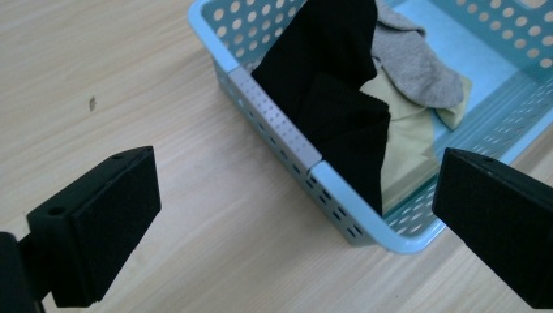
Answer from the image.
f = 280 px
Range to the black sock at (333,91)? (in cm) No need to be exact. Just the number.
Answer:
23
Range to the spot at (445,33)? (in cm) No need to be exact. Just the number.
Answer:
31
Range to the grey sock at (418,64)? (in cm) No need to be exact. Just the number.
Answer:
27
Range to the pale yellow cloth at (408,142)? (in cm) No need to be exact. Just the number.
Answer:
25
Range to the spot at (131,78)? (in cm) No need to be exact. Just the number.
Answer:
27
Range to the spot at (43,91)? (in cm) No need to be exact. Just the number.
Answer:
26
